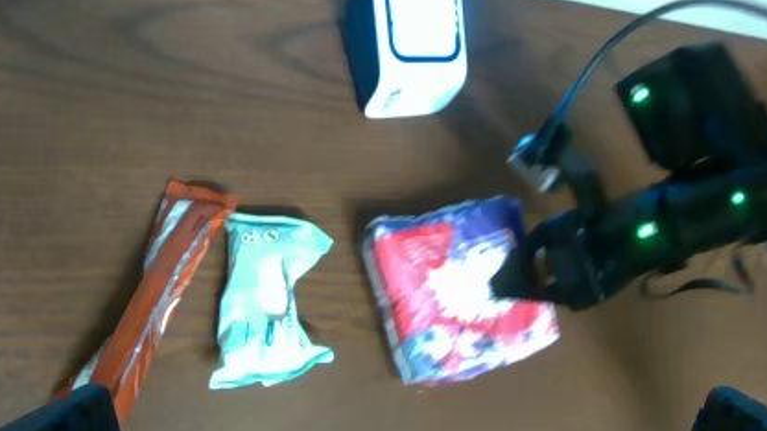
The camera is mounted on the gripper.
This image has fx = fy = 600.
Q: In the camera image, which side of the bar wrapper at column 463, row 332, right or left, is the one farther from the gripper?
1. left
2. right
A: 2
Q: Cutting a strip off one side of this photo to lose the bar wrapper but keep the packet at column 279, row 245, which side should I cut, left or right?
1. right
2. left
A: 1
